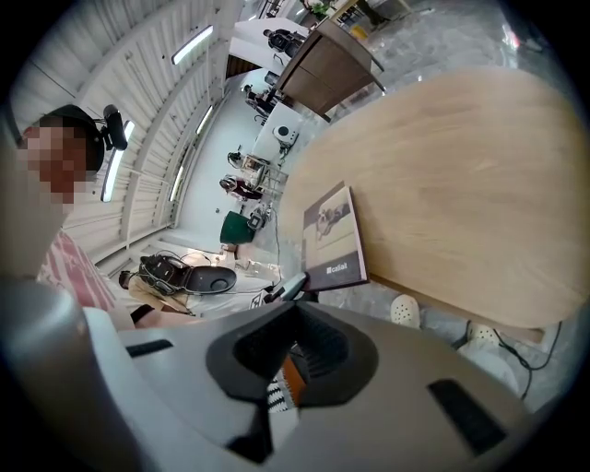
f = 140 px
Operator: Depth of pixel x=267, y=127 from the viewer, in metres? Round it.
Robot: Somewhere near 2.04 m.
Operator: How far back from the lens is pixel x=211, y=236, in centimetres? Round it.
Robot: That's 430 cm.
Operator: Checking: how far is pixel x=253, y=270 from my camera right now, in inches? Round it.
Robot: Roughly 89 in from the viewpoint.
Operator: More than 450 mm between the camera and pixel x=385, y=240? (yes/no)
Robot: no
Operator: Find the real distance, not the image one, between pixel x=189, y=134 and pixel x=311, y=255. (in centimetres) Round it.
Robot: That's roughly 521 cm.
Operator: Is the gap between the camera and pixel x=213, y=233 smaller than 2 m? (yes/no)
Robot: no
